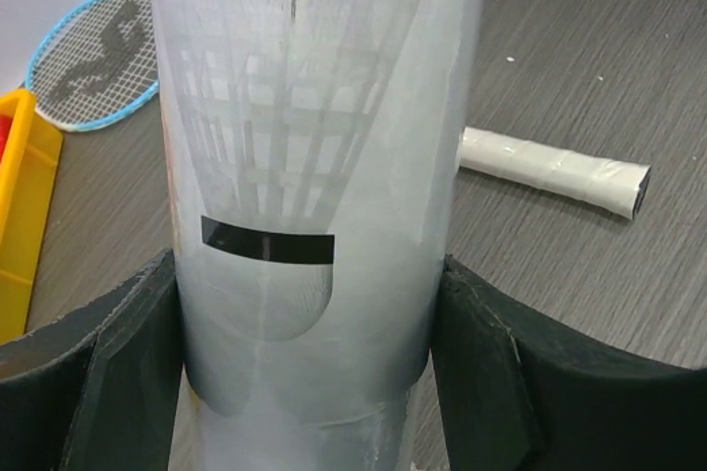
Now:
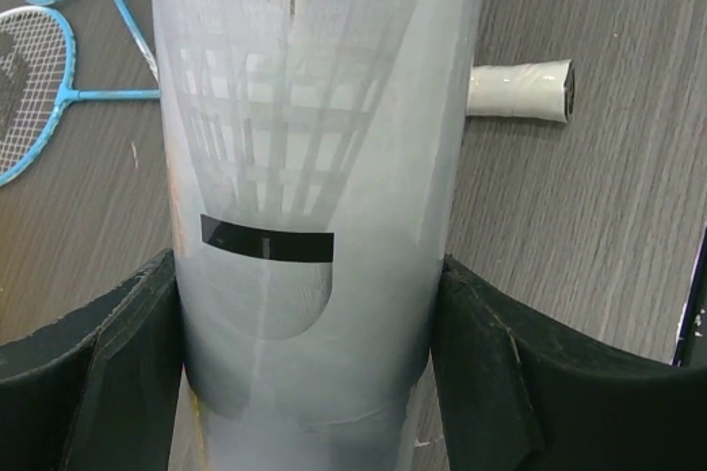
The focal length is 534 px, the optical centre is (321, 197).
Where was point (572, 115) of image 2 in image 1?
[637, 215]
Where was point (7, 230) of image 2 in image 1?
[80, 171]
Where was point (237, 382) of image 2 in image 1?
moved
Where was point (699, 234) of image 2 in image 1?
out of view
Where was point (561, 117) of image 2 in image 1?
[628, 213]
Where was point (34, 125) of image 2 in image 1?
[135, 87]
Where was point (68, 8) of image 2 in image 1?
out of view
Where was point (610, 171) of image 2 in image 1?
[660, 274]
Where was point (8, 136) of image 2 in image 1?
[108, 90]
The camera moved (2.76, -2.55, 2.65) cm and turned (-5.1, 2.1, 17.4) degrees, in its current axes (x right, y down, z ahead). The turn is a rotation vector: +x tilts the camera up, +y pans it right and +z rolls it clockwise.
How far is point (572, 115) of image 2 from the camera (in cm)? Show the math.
Same point in image 1: (637, 215)
Lens distortion: small
Corrected for the turn = (637, 215) rotated by (5.1, -2.1, -17.4) degrees = (598, 77)
Shift in y = 77 − 115 = -38 px
Pixels from centre = 77 − 197 = -120 px
Depth = (focal length × move down − pixels from centre × move ahead) / shift = (534 × (-2.55) − (-120) × 2.65) / (-38) = (-1361.7 − (-318)) / (-38) = -1043.7 / (-38) = 27.5 cm
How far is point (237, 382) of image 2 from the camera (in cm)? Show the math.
Same point in image 1: it moved, so can't triangulate
Depth by eye ≈ 11.1 cm
